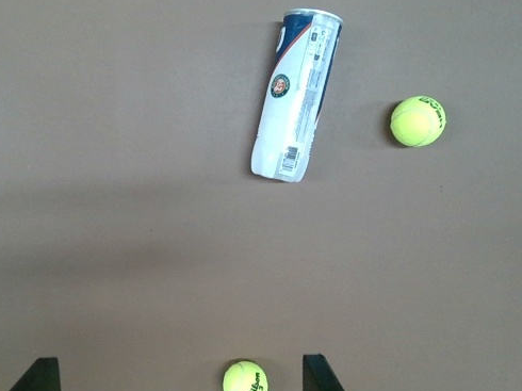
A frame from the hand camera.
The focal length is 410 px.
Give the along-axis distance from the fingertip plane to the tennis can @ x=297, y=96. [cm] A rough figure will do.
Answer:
37 cm
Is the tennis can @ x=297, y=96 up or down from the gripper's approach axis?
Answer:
up
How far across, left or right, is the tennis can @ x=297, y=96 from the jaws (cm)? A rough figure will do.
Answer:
right by 13 cm
